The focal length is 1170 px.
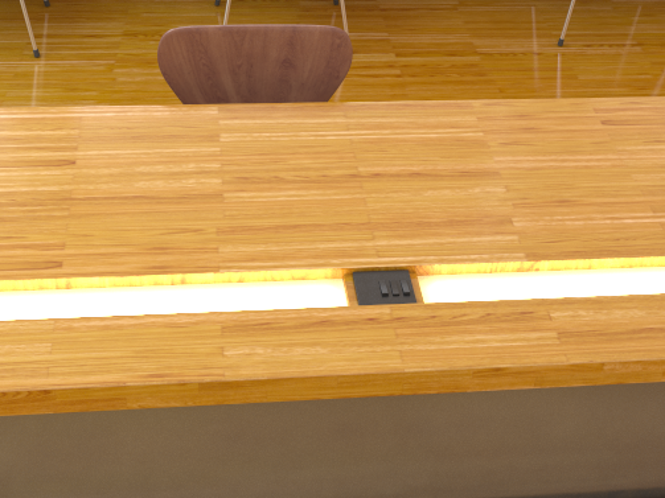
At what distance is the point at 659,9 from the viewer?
4.09m

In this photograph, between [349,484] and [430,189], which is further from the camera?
[430,189]

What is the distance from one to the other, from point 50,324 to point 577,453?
0.82 m

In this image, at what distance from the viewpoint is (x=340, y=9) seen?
13.0 feet

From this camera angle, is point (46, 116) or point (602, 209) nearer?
point (602, 209)

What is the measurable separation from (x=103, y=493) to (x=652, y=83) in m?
2.47

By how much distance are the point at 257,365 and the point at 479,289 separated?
0.40m

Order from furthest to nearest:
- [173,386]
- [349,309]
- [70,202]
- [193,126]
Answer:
[193,126], [70,202], [349,309], [173,386]

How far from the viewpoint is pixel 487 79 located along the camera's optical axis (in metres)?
3.62

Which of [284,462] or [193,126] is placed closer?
[284,462]

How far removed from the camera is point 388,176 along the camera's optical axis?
2070 millimetres

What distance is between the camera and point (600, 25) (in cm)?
396

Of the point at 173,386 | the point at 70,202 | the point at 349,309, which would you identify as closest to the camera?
the point at 173,386

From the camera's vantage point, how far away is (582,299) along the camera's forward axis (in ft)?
5.97

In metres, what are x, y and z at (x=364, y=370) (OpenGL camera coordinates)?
(0.05, -0.17, -1.67)

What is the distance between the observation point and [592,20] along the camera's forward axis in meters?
4.00

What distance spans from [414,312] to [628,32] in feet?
8.13

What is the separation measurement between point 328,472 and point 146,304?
1.23ft

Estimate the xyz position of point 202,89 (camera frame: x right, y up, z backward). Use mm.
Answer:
(-263, 324, -2365)

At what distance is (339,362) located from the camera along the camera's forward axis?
168 cm

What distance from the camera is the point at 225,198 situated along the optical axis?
1.99 meters

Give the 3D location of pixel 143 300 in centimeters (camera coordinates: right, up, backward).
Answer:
(-29, -8, -181)

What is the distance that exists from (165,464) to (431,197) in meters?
0.64
